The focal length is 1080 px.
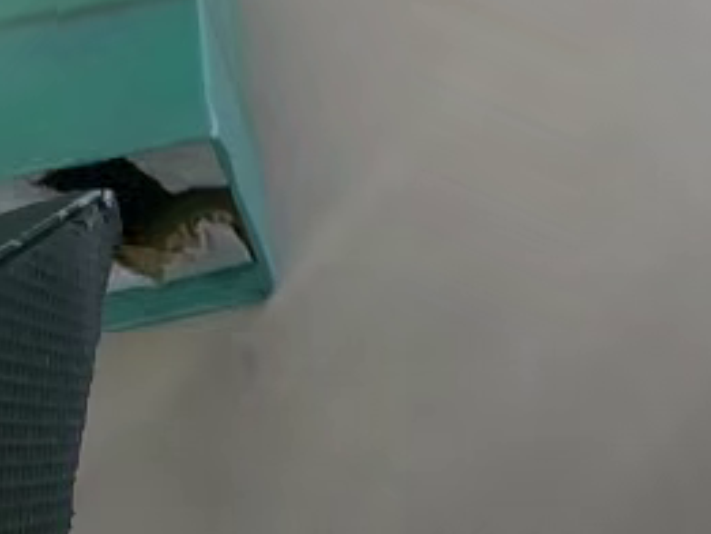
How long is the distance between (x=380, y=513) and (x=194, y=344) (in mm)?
31

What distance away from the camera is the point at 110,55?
128 millimetres

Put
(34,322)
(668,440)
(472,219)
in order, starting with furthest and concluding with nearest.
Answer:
1. (472,219)
2. (668,440)
3. (34,322)

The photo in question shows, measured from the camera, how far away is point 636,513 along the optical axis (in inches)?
4.19

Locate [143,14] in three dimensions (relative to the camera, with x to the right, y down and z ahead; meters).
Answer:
(-0.026, -0.031, 0.132)

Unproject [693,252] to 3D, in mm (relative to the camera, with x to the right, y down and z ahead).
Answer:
(39, -2, 123)

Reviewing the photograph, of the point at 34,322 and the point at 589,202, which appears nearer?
the point at 34,322

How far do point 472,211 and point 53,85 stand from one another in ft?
0.17

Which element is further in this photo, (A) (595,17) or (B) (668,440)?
(A) (595,17)

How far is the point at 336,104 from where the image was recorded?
14.7cm

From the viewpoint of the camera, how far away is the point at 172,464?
0.388 feet

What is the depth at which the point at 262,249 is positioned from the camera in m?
0.13

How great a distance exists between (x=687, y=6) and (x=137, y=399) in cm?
9.1

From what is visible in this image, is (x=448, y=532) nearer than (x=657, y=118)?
Yes

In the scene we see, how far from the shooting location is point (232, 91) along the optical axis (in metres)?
0.14

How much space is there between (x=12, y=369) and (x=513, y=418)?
56 millimetres

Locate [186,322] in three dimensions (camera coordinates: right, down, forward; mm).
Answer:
(-20, 6, 130)

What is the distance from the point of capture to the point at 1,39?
0.13m

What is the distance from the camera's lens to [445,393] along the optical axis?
119 mm

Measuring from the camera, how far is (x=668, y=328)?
0.386 ft

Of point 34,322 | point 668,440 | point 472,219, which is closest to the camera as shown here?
point 34,322

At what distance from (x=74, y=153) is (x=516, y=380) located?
54 millimetres

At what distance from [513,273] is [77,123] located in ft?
0.17
